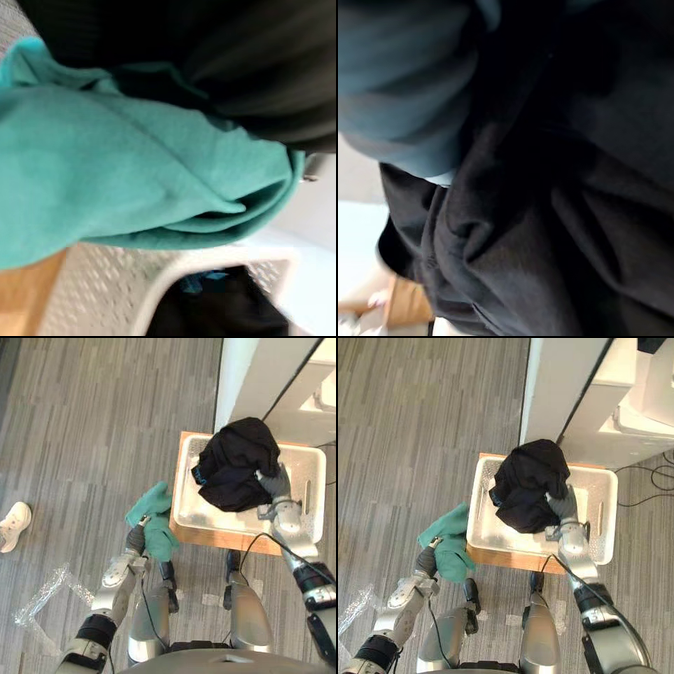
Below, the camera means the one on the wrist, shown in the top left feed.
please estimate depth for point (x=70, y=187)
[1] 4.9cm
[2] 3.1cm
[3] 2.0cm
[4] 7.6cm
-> 4
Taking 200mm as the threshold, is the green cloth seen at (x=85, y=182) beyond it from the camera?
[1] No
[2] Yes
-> 1
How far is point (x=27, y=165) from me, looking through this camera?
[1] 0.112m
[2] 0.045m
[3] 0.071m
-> 3
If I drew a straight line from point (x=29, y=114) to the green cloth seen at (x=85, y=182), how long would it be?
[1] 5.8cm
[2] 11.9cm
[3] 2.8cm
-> 3
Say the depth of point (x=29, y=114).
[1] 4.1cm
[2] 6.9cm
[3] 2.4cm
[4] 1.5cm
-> 2
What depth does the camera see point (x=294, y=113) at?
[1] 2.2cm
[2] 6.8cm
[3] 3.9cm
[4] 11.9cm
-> 2
